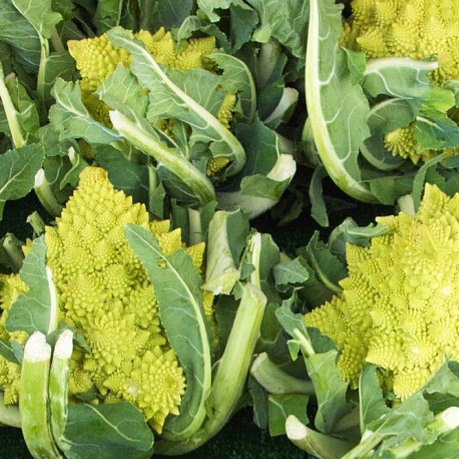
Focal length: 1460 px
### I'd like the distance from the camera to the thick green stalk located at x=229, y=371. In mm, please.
Approximately 758 mm.

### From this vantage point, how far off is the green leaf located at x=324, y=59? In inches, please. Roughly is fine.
Approximately 30 in.

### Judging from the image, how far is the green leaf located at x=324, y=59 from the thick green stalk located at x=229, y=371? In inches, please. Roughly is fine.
Approximately 7 in.

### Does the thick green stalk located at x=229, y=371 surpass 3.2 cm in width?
No.

